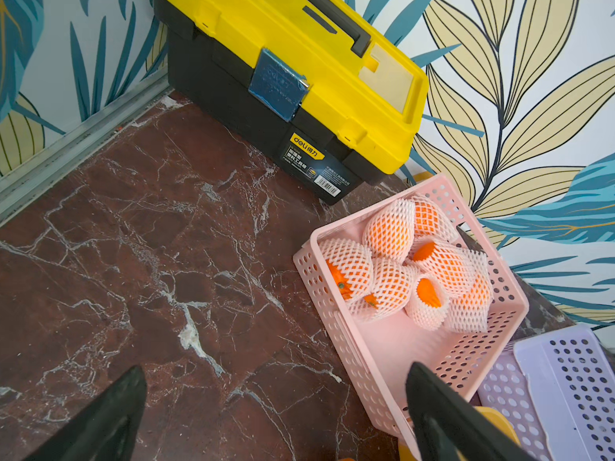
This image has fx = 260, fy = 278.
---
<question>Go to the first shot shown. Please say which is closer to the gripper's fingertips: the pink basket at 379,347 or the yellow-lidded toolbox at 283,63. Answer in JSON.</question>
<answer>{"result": "yellow-lidded toolbox"}</answer>
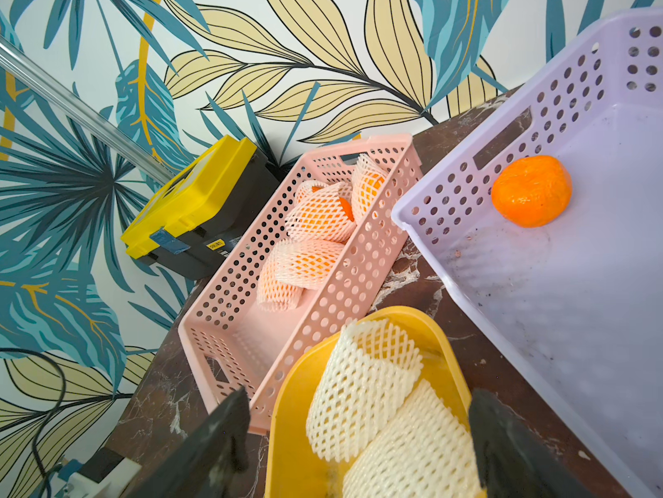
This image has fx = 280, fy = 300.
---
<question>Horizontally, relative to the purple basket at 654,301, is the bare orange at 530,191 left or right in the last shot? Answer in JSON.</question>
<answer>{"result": "left"}</answer>
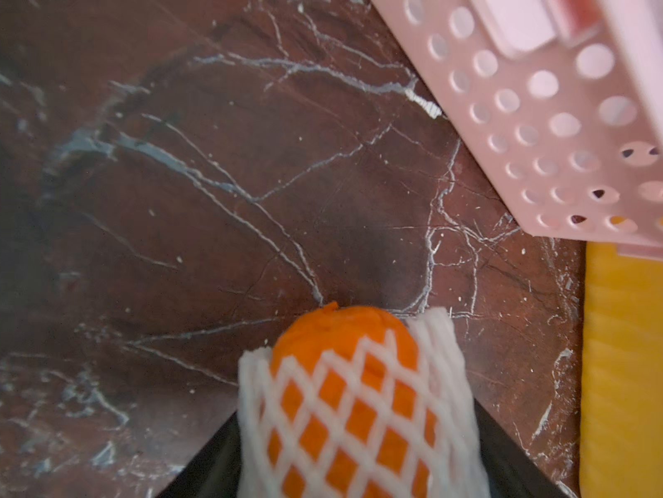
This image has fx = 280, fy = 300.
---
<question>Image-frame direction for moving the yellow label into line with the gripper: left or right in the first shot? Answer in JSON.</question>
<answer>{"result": "left"}</answer>
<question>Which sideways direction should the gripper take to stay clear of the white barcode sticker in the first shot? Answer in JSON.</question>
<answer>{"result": "left"}</answer>
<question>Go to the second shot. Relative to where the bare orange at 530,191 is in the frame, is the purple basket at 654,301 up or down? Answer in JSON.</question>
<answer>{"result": "down"}</answer>
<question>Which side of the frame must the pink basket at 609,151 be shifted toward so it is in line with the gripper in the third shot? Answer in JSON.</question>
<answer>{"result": "left"}</answer>
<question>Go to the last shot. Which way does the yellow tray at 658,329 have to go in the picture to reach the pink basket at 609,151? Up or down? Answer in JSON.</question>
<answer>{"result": "up"}</answer>
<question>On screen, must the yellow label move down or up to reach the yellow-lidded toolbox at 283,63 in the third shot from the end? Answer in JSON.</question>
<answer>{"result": "up"}</answer>
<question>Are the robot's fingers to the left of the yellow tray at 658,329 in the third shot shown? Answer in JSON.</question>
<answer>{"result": true}</answer>
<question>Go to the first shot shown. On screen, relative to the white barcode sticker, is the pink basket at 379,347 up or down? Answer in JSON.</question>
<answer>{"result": "down"}</answer>
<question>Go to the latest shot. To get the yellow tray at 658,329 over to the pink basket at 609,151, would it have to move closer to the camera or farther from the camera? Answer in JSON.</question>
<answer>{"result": "closer"}</answer>
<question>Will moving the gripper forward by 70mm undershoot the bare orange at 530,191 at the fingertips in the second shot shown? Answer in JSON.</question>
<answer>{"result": true}</answer>
